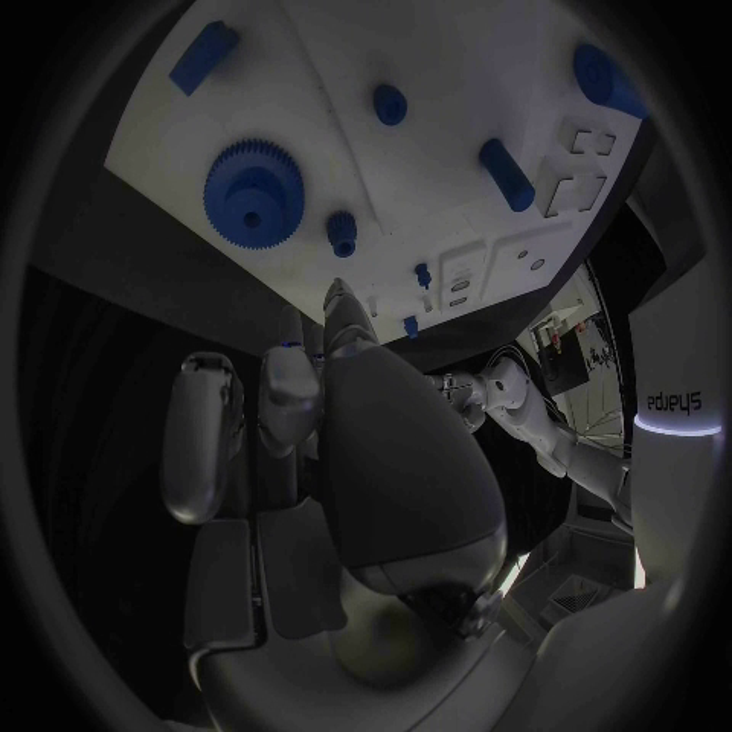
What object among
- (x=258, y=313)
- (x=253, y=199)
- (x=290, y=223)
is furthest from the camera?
(x=258, y=313)

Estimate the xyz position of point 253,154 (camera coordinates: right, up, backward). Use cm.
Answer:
(-5.4, 8.5, -7.3)

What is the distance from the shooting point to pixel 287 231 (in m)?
0.118

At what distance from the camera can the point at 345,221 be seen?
12.8 centimetres

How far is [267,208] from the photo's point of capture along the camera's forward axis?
0.093 meters

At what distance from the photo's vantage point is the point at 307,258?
160 mm

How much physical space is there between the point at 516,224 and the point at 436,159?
0.129 m

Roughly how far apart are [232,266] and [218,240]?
3.0 centimetres

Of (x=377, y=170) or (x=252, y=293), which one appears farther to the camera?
(x=252, y=293)

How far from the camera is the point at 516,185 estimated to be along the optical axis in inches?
2.90

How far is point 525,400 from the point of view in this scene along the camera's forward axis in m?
0.394

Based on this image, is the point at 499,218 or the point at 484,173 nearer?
the point at 484,173

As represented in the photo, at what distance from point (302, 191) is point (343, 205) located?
32mm

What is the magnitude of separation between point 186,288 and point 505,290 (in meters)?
0.409

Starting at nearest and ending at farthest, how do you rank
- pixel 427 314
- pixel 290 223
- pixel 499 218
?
pixel 290 223 < pixel 499 218 < pixel 427 314

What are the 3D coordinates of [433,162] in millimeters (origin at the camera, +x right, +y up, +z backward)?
(43, 96, -93)

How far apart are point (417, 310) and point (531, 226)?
17.2 centimetres

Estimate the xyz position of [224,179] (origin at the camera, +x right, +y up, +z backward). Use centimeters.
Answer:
(-7.2, 7.9, -7.6)

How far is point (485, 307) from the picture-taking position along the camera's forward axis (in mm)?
318

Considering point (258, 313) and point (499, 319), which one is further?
point (499, 319)

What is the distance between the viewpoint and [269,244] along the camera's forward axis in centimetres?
11.7

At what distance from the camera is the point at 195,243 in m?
0.115

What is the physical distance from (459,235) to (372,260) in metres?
0.085
